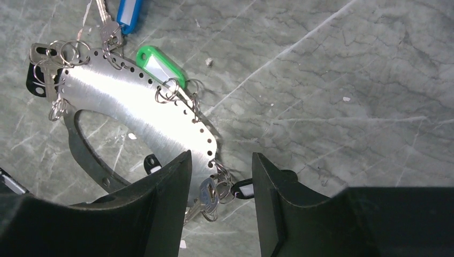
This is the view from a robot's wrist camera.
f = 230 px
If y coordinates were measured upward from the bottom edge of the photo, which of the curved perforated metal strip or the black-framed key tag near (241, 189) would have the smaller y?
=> the black-framed key tag
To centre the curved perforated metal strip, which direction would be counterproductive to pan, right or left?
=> right
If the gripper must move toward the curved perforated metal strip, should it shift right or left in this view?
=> left
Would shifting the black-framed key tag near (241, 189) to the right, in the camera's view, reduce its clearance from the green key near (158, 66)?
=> no
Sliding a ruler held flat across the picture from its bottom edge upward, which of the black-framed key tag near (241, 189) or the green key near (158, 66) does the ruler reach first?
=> the black-framed key tag
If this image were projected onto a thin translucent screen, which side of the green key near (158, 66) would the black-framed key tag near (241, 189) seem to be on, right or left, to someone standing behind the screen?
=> left
